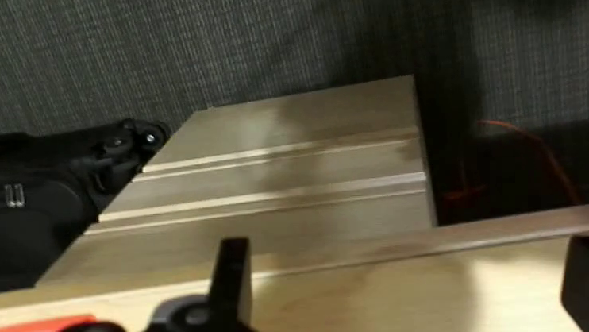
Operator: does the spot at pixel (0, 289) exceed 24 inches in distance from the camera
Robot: yes
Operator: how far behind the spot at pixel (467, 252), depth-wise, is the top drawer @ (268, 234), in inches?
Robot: 7.4
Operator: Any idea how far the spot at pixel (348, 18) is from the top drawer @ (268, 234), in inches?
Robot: 24.6
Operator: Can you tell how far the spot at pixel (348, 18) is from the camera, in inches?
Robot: 40.7
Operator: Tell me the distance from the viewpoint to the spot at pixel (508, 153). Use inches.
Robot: 42.9
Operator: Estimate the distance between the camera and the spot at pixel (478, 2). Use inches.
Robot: 39.5
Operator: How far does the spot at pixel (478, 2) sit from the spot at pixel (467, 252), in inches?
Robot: 30.9
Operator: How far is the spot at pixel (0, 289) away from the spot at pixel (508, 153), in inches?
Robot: 37.8
